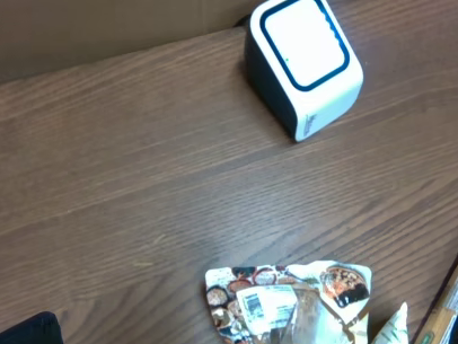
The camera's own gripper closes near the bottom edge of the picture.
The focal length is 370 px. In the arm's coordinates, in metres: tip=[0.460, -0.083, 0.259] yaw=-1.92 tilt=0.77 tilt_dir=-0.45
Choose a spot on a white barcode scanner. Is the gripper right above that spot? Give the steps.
White barcode scanner: at (301, 62)
Where the gripper would land: (219, 325)
Gap right in the picture ≈ 0.068 m
Gap up in the picture ≈ 0.239 m
Picture right, in the arm's axes = (cos(yaw), sin(yaw)) = (cos(-1.92), sin(-1.92)) = (-0.342, -0.940)
Picture up, in the arm's axes = (-sin(yaw), cos(yaw)) = (0.940, -0.342)
Move = gap right * picture right + gap up * picture up = 0.068 * (-0.342, -0.940) + 0.239 * (0.940, -0.342) = (0.201, -0.146) m
New position = tip + move = (0.460, -0.083) + (0.201, -0.146) = (0.661, -0.229) m
Distance to move = sqrt(0.201^2 + (-0.146)^2) = 0.248 m
Lined up (within 0.02 m)? 0.248 >= 0.02, so no
